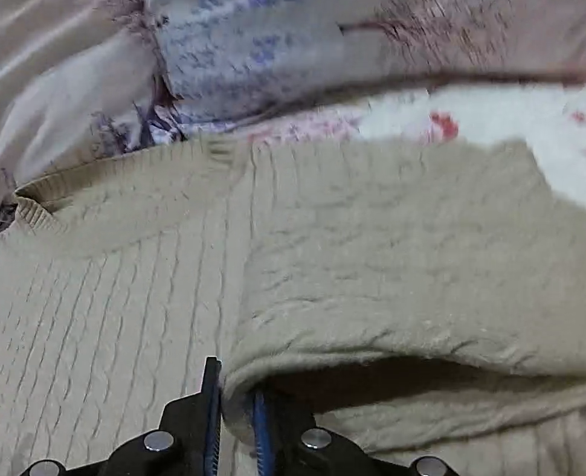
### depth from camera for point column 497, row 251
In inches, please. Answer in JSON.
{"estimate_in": 4.8}

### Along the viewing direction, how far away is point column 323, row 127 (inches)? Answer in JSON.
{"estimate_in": 10.0}

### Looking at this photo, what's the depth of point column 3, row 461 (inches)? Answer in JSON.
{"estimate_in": 4.9}

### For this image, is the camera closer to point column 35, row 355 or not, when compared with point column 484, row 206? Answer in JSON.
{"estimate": false}

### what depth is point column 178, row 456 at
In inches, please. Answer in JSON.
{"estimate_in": 2.7}

